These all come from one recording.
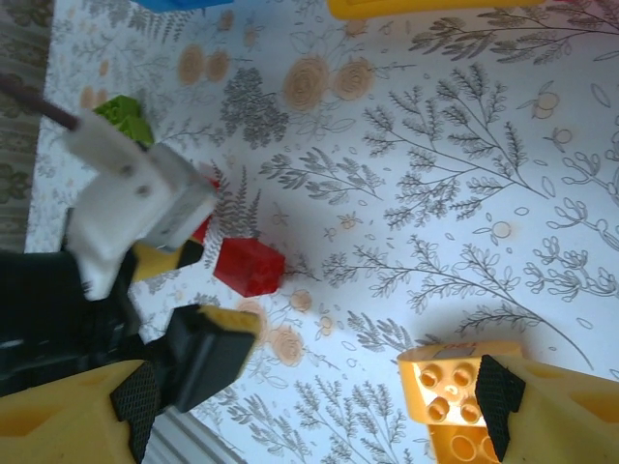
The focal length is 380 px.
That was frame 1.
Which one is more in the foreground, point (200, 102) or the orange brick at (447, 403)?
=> the orange brick at (447, 403)
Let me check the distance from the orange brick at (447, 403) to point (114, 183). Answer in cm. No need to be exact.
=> 19 cm
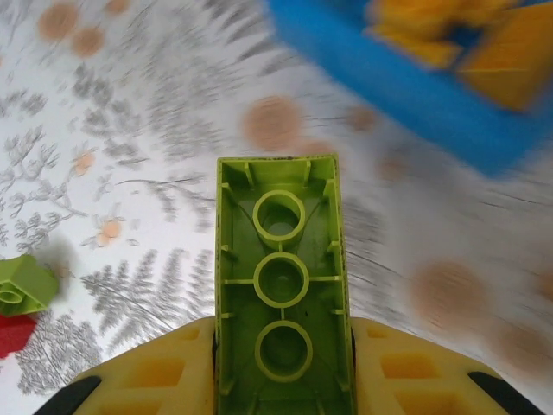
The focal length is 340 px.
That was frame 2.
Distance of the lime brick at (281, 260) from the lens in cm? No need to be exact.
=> 8 cm
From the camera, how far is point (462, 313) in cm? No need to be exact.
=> 18 cm
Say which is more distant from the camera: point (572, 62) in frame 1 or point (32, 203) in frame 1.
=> point (32, 203) in frame 1
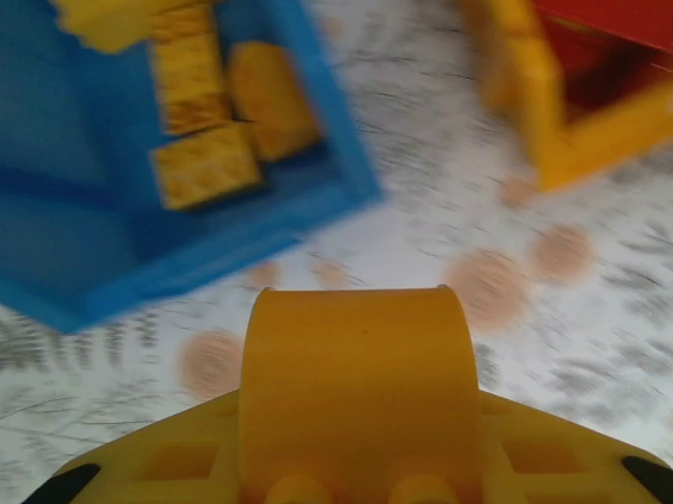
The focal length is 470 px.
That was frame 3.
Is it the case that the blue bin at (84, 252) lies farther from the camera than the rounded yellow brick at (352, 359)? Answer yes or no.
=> yes
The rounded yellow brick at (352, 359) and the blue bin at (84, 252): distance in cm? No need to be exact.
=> 19 cm
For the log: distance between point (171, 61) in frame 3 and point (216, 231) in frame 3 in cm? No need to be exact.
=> 9 cm
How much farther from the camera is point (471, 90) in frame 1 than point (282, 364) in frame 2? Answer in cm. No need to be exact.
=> 14 cm
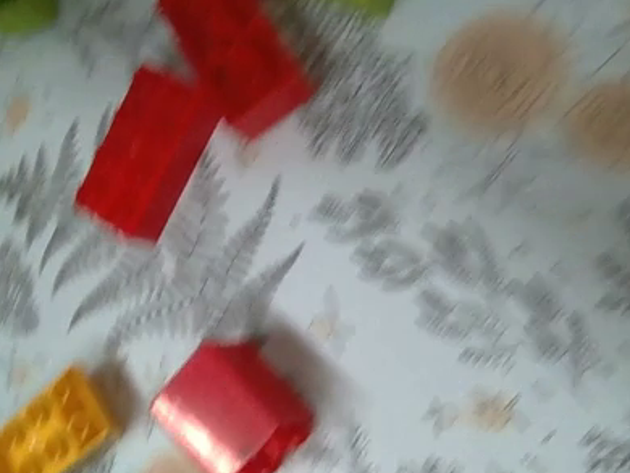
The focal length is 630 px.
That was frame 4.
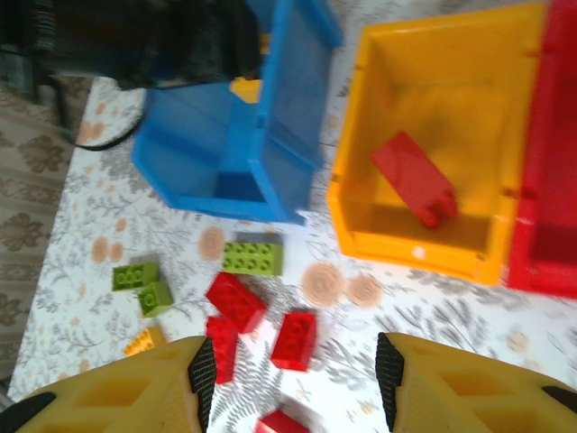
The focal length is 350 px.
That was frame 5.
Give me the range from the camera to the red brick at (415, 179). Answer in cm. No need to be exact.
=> 25 cm
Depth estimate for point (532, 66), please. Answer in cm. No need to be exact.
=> 21 cm
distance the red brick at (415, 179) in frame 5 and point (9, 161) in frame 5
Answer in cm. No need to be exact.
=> 65 cm
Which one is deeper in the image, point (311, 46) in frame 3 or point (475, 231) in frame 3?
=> point (475, 231) in frame 3
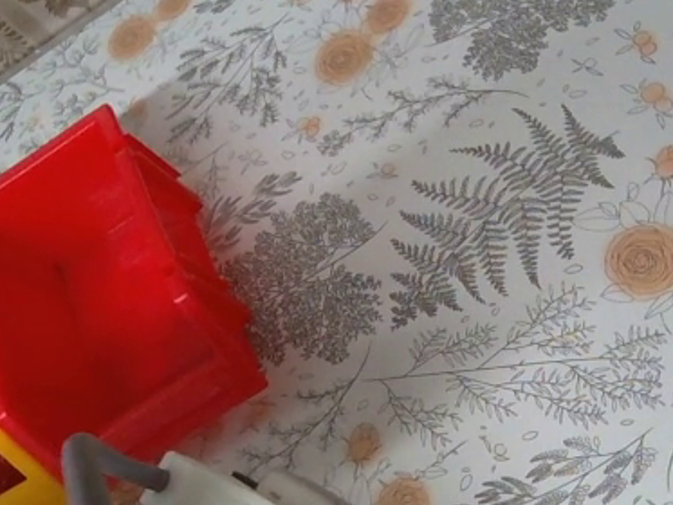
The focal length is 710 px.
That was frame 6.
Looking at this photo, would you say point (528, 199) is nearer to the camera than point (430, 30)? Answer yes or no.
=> yes
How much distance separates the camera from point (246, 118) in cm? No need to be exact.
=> 49 cm
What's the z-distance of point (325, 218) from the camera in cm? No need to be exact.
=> 43 cm
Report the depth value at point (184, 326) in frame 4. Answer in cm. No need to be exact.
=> 24 cm
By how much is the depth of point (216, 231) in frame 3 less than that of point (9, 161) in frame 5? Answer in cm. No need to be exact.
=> 33 cm
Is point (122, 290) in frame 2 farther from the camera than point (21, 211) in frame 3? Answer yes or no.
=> yes
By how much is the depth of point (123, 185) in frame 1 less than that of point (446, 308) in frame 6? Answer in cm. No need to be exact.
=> 20 cm
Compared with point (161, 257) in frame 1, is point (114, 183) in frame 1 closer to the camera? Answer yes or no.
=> yes
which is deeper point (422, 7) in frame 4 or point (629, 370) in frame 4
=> point (422, 7) in frame 4
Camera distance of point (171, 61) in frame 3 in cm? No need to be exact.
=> 24 cm
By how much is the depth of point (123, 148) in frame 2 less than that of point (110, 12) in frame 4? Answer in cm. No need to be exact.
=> 4 cm
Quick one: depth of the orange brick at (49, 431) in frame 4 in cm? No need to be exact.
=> 24 cm
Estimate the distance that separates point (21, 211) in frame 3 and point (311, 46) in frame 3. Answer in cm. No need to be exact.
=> 14 cm
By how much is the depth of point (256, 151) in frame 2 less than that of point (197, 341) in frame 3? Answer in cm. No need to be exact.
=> 3 cm
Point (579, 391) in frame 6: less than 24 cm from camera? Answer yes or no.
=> no
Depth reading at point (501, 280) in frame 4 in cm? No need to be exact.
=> 21 cm
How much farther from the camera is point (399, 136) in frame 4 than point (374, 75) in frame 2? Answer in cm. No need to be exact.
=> 6 cm
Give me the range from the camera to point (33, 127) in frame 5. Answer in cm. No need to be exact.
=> 60 cm
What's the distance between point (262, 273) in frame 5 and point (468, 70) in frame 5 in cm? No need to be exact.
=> 25 cm
